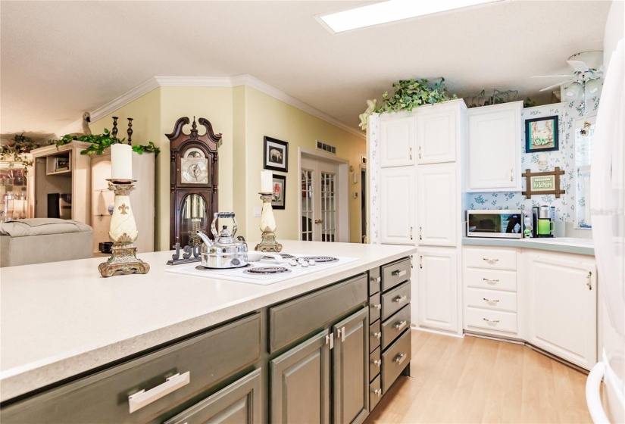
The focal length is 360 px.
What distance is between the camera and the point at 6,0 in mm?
2369

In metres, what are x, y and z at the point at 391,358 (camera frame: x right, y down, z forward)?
(0.46, 0.86, 2.08)

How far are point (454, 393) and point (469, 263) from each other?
1370mm

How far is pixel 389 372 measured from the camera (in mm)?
2059

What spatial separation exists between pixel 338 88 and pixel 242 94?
1.04 meters

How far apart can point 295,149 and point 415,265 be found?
6.57ft

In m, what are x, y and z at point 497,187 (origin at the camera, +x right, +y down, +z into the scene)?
(1.85, -0.25, 3.56)

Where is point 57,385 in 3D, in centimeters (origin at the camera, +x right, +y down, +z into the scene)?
(-44, 30, 61)

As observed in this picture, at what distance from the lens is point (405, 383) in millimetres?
2389

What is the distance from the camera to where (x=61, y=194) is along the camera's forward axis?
16.6 feet

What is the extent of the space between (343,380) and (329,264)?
0.50 meters

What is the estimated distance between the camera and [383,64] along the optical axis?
3.27 metres

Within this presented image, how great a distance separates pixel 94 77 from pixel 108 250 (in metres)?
1.82

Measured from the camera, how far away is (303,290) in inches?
48.7

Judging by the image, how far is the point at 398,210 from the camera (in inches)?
142

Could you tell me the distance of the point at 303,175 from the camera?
4781mm

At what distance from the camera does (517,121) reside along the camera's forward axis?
3463 millimetres

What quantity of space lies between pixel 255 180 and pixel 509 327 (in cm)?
278

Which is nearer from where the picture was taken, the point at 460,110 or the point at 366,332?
the point at 366,332

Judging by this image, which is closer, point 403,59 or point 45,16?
point 45,16

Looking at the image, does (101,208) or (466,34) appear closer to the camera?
(466,34)

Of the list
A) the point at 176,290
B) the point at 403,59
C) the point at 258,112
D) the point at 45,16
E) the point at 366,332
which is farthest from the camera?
the point at 258,112

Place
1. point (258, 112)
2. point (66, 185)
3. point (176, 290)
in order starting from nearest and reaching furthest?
point (176, 290)
point (258, 112)
point (66, 185)
